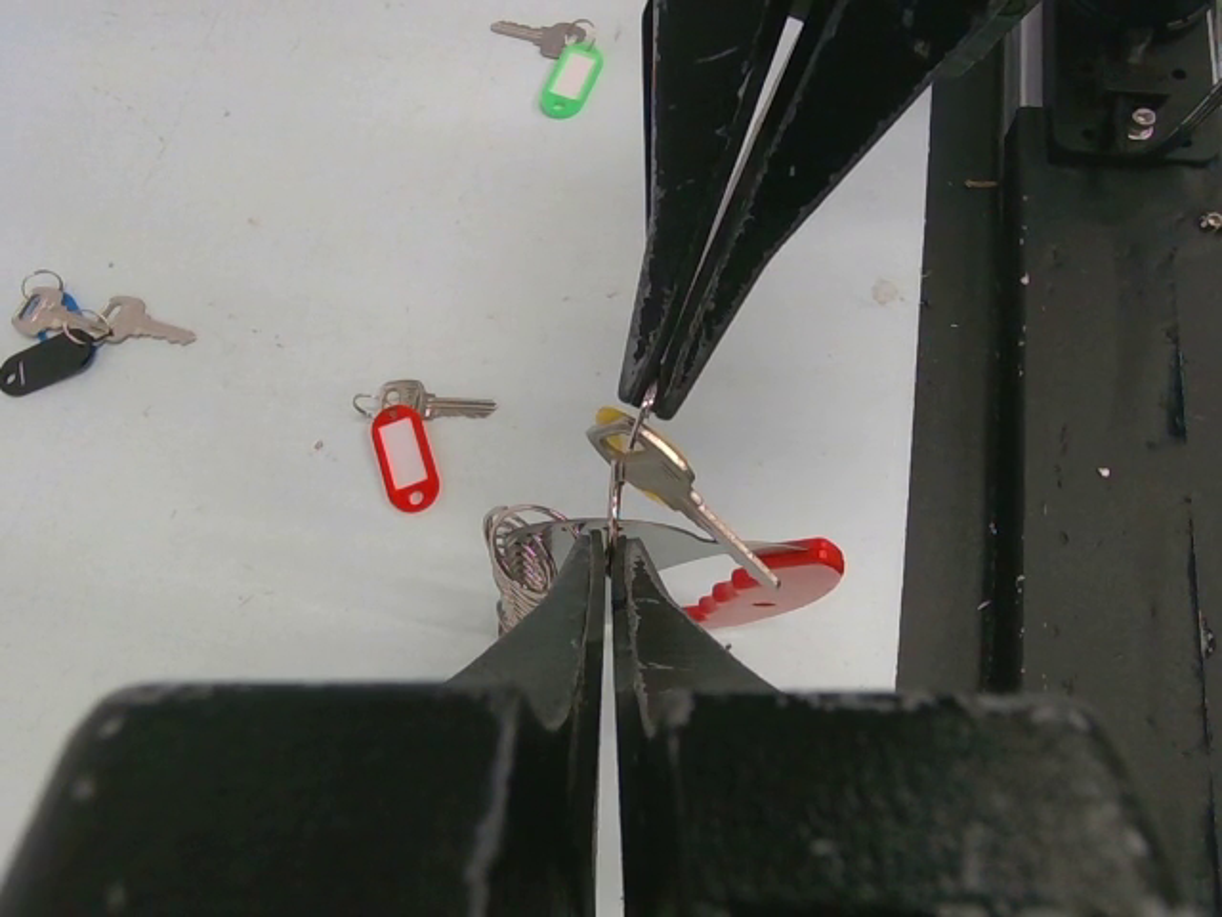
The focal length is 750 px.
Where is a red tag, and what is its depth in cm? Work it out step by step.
Position in the image: (401, 440)
Edges: (391, 406), (419, 510)
Size in the image = √((419 - 391)² + (510 - 406)²) = 108 px
True size ≈ 4.7 cm
Distance = focal length · true size / size in the image = 750 · 4.7 / 108 = 32.6 cm
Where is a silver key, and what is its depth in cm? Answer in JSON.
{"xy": [128, 319], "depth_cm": 35.6}
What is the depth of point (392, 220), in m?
0.36
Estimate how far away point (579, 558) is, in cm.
13.0
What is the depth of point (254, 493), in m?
0.32
